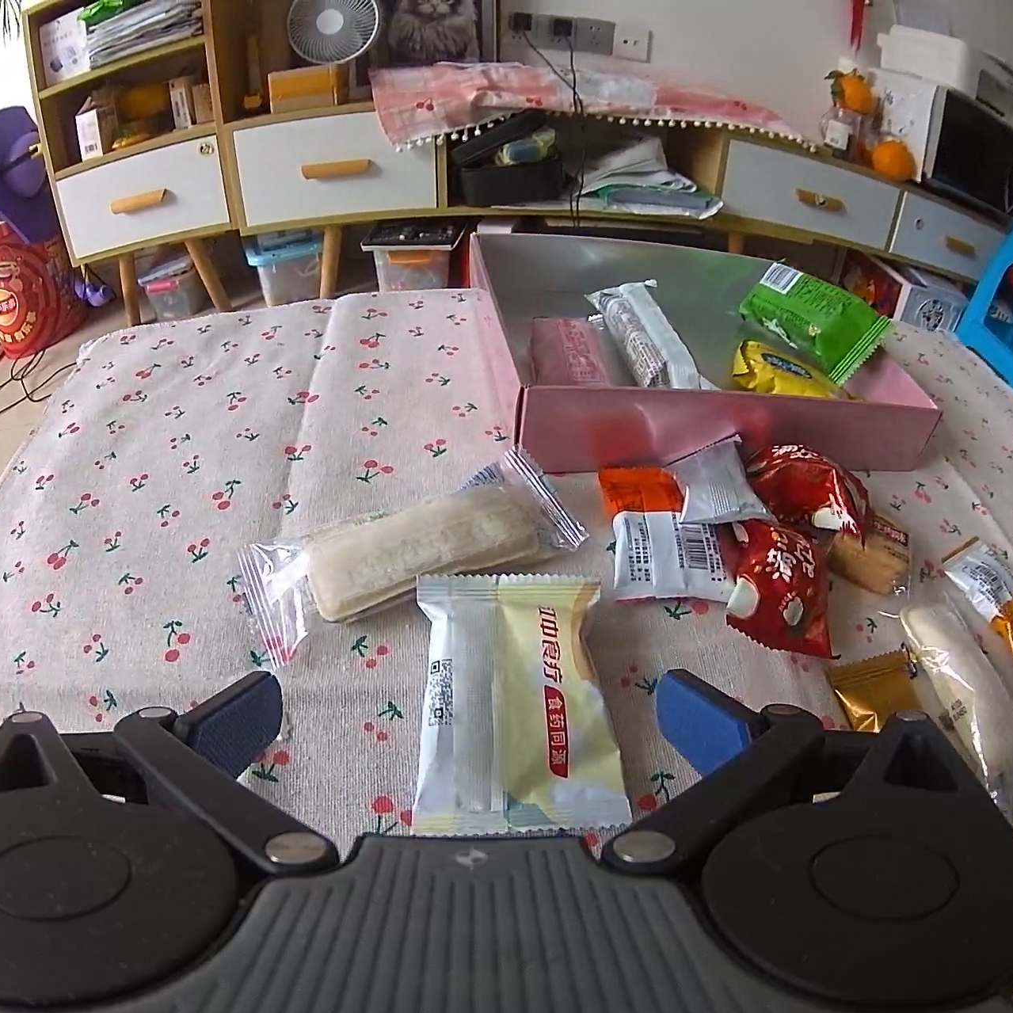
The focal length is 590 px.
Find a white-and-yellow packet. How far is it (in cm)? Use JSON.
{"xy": [514, 706], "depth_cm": 17.1}
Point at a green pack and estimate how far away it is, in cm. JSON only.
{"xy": [811, 317], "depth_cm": 29.4}
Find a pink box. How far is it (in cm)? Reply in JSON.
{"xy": [720, 434], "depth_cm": 24.4}
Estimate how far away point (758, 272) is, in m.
0.37
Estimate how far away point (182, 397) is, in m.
0.31
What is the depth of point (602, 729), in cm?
16.8
